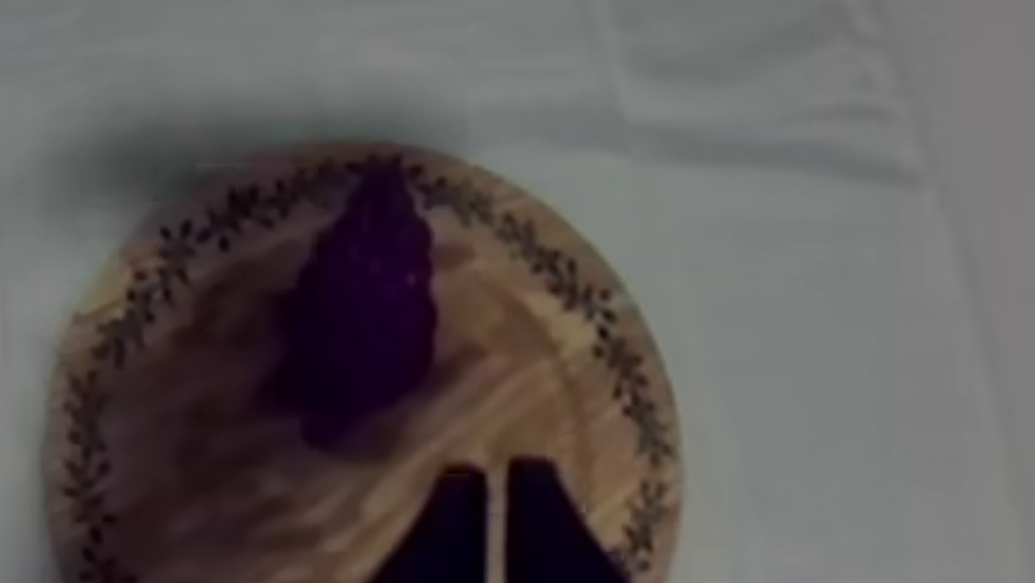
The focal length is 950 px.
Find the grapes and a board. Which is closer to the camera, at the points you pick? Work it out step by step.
Grapes: at (365, 300), depth ≈ 39.7 cm
Board: at (491, 372), depth ≈ 45.7 cm
Comparison: 39.7 < 45.7
Closer to the camera: grapes
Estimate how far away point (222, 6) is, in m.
0.45
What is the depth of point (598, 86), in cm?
50.4
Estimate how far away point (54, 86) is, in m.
0.41
